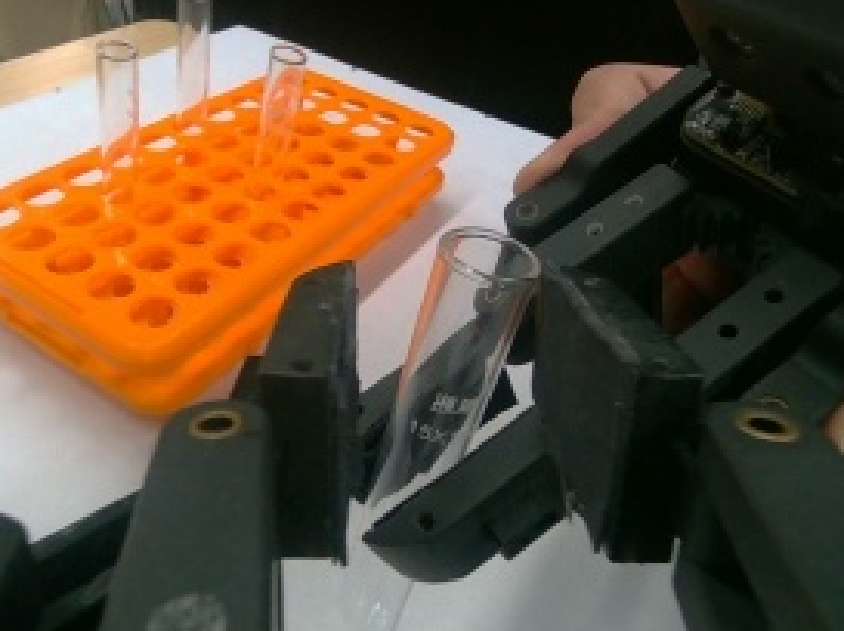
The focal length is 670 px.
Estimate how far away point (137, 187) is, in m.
0.305
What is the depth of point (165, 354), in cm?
23.5
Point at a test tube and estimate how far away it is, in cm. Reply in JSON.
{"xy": [483, 283], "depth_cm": 9.1}
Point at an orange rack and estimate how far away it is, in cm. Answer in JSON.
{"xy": [137, 261], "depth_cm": 26.8}
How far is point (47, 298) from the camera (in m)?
0.244
